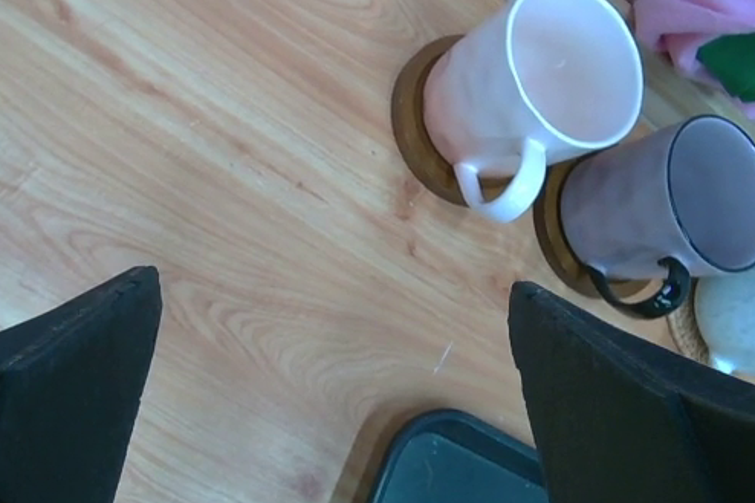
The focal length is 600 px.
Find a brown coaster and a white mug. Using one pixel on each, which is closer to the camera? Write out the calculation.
Brown coaster: pixel (436, 173), depth ≈ 35.2 cm
White mug: pixel (506, 92), depth ≈ 28.1 cm
Depths: 28.1 < 35.2
Closer: white mug
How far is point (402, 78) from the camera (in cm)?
35.7
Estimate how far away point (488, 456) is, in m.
0.342
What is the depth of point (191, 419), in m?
0.288
